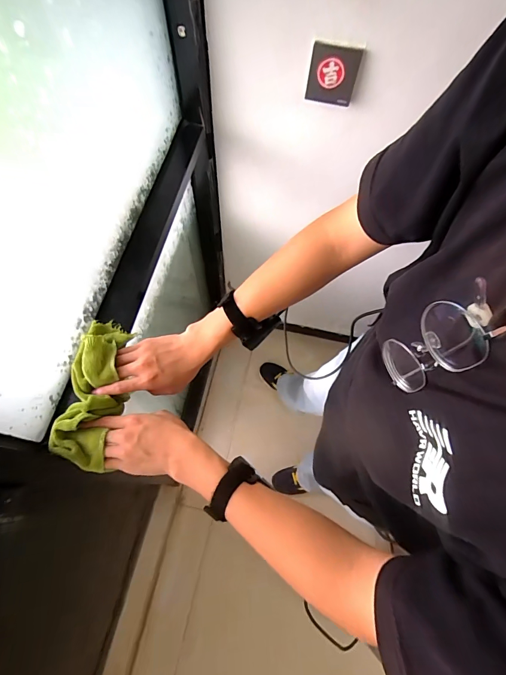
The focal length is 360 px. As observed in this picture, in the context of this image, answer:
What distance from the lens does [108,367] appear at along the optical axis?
0.496 metres

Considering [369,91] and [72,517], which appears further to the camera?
[72,517]

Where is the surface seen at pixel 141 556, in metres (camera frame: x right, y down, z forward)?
(-0.391, 0.769, 1.246)

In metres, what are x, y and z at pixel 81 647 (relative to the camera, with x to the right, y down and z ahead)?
(-0.497, 0.894, 1.027)

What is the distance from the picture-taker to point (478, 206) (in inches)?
9.61

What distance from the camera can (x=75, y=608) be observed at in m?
1.051

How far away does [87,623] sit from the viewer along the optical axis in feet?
3.475

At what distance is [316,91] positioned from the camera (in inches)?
25.81

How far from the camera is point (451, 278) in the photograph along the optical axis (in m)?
0.253

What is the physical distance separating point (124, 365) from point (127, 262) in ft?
0.847

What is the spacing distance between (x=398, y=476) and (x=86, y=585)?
3.975 ft

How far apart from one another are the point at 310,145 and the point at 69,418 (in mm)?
680

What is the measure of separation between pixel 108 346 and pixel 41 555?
90.7cm

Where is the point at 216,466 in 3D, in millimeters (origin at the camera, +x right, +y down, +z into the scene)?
(-44, 157, 432)

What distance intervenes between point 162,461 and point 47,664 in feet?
3.202

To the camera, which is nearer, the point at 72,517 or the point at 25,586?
the point at 25,586

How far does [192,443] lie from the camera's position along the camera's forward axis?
44.4 centimetres

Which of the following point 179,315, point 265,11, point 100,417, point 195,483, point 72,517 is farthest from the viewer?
point 179,315

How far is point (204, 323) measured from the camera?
50.2 centimetres

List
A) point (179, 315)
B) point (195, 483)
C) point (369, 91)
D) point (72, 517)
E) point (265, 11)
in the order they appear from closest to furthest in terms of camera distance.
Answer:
point (195, 483)
point (265, 11)
point (369, 91)
point (72, 517)
point (179, 315)

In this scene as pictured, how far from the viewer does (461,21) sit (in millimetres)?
573

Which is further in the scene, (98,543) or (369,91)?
(98,543)

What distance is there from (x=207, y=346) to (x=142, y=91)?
1.468ft
